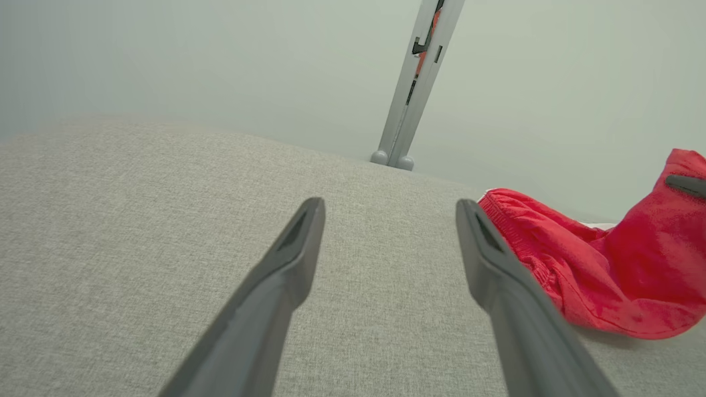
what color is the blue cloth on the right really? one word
Red
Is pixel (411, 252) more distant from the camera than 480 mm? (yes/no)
No.
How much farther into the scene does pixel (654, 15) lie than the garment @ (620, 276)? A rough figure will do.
Something like 329 mm.
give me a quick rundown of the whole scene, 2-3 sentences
Two dark grey gripper fingers reach in from the bottom over a grey woven fabric surface. A crumpled red cloth item sits on the right, with a dark grey tip touching its upper end at the frame edge. Behind it is a plain pale wall and a slanted silver metal upright with some orange-red showing inside.
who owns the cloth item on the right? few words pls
Can't tell from a photo.
